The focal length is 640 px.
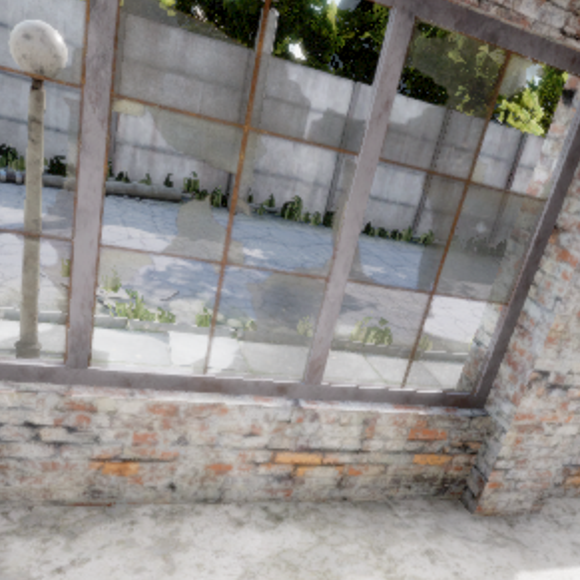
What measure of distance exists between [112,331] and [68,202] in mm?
6523

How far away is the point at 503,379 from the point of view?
13.4 ft

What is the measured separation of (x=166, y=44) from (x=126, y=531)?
598 inches

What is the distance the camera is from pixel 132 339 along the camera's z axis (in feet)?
28.5

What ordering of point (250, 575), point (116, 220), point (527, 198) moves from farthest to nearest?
point (116, 220), point (527, 198), point (250, 575)

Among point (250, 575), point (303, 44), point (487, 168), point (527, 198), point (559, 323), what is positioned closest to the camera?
point (250, 575)

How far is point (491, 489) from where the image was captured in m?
4.12

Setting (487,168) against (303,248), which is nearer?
(303,248)

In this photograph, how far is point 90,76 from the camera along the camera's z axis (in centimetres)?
302

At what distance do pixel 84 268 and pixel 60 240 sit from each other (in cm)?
919

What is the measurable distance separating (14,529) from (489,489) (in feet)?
9.52

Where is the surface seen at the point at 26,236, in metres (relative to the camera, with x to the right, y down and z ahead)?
(-1.77, -0.31, 4.77)

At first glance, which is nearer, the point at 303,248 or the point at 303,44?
the point at 303,248

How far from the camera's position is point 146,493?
144 inches

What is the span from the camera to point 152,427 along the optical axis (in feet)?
11.6

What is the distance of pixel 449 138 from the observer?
1954cm

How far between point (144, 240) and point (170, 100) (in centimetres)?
548

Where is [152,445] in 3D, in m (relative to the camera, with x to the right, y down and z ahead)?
(-0.75, 0.88, 3.56)

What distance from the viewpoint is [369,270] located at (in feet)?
49.4

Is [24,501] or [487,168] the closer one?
[24,501]

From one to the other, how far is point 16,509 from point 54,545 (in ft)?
1.16

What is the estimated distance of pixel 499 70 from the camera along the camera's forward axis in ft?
73.0

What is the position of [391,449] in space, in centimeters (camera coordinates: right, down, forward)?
(67, 106, 402)
